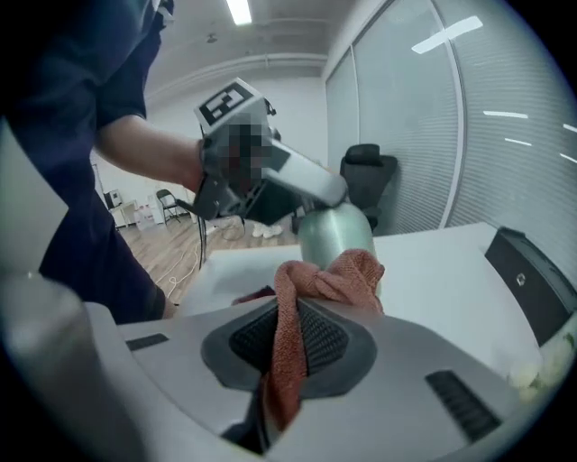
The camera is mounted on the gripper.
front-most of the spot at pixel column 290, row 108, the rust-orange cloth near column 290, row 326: The rust-orange cloth near column 290, row 326
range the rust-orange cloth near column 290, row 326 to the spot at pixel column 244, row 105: 19.0 centimeters
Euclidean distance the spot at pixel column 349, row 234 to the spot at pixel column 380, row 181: 108.1 centimeters
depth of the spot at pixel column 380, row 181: 90.4 centimeters
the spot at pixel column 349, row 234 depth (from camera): 11.0 centimeters
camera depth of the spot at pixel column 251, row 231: 204.3 centimeters
